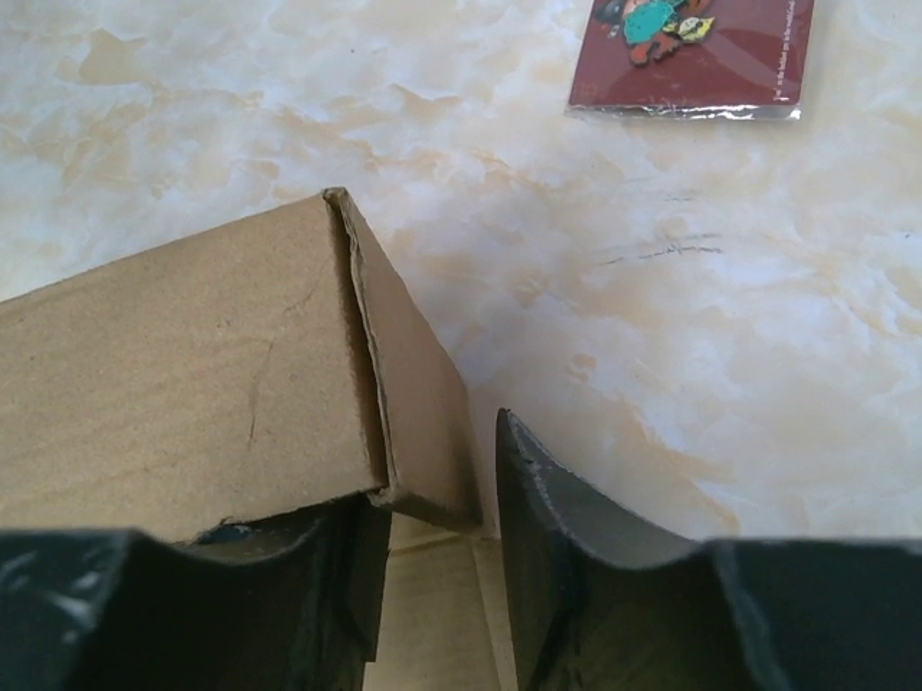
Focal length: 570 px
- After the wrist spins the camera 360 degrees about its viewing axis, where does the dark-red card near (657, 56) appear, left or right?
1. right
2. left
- 1.
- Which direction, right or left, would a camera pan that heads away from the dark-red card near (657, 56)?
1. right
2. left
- 2.
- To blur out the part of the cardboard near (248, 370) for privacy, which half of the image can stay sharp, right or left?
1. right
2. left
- 1.
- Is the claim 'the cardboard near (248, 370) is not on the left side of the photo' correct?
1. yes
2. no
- 2.
